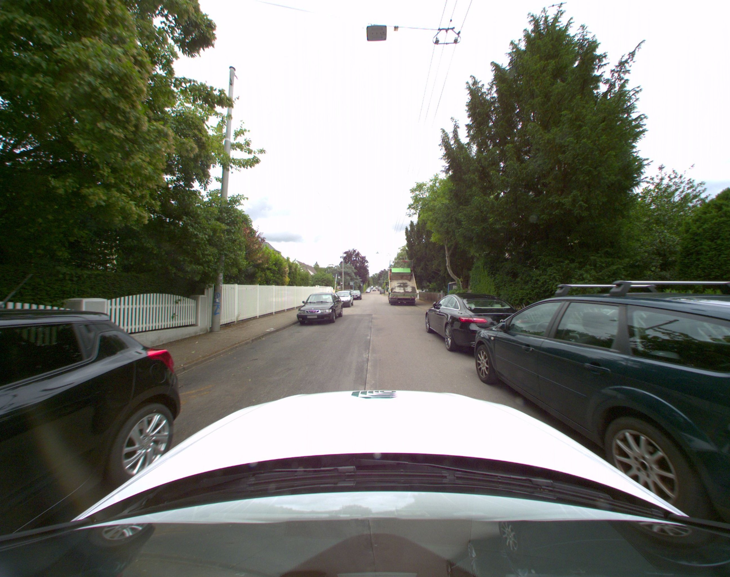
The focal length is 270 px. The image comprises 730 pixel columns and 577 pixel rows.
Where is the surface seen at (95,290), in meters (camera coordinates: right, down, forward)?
(-6.17, 0.09, 6.13)

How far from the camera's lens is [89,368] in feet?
7.54

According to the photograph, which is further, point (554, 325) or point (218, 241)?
point (218, 241)

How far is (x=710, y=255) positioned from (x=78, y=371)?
12028mm

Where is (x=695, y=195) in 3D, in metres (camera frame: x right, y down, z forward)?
(11.32, -3.15, 9.51)

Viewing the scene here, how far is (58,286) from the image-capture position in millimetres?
5399

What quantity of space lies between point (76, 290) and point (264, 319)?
7.59 metres

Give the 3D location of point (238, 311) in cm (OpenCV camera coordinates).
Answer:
(-558, 102, 1159)

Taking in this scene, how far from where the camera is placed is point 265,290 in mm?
14532

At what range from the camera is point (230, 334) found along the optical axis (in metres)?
9.23

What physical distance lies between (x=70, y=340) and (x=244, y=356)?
4.64m

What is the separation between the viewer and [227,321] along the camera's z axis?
10.7m

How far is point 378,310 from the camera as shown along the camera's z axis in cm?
1953

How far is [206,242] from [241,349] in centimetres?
325

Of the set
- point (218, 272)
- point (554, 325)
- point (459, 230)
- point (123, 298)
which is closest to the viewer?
point (554, 325)

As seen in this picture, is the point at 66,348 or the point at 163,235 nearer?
the point at 66,348

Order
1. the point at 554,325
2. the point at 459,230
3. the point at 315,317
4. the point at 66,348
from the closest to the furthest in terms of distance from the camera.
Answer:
the point at 66,348
the point at 554,325
the point at 459,230
the point at 315,317

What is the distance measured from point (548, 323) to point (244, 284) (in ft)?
41.9

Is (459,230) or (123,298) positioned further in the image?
(459,230)

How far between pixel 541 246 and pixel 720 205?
4191 millimetres

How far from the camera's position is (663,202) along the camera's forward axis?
10.2 m

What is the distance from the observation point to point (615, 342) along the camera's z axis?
9.29ft

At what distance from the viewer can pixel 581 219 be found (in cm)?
957
